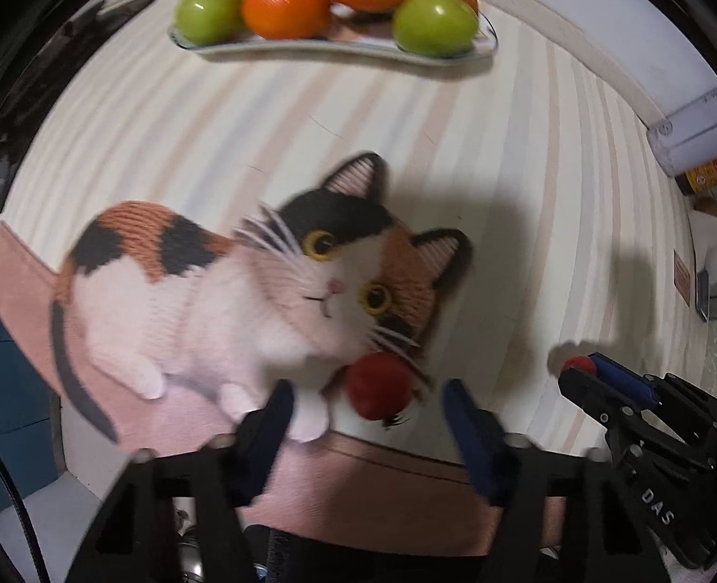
(1) Give the depth of pixel column 163, row 245 relative to the camera. In millimeters, please. Leave out the unit.
Solution: 141
(2) How distant is pixel column 494, row 439 from pixel column 163, row 245, in millimeters? Leave out the unit.
Solution: 185
(3) Camera distance of pixel column 399, row 211, in millimeters? Leave out the unit.
Solution: 155
(4) Between pixel column 399, row 211 and pixel column 569, row 254, how far is it, in millimeters? Leave out the unit.
Solution: 127
(5) i need the depth for pixel column 569, row 254
In millimeters, please. Leave out the unit.
Solution: 164
(6) What depth does the camera see pixel column 612, row 338 at, in millimeters? Leave out the unit.
Solution: 163
(7) Depth estimate for pixel column 120, row 288, please. In millimeters, please. Leave out the unit.
Solution: 136
